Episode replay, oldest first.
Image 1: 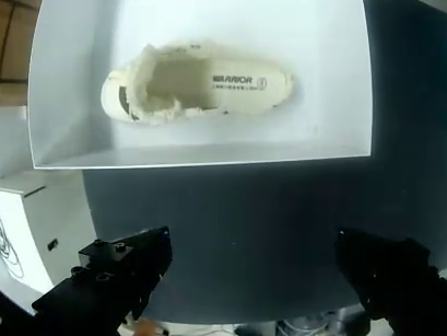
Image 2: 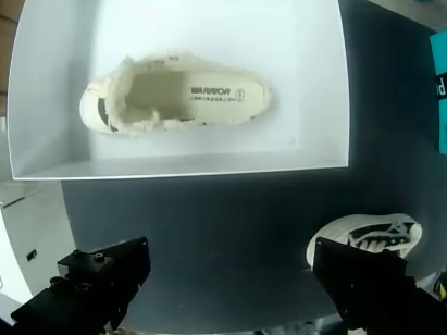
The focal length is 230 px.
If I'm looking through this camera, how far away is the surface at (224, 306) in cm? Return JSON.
{"answer_cm": 36.3}
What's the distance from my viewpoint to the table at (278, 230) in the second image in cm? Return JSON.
{"answer_cm": 35.6}
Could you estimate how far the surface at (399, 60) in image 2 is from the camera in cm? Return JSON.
{"answer_cm": 33.6}
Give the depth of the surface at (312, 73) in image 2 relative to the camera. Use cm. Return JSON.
{"answer_cm": 27.7}
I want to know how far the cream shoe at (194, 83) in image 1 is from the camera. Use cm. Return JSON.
{"answer_cm": 28.1}
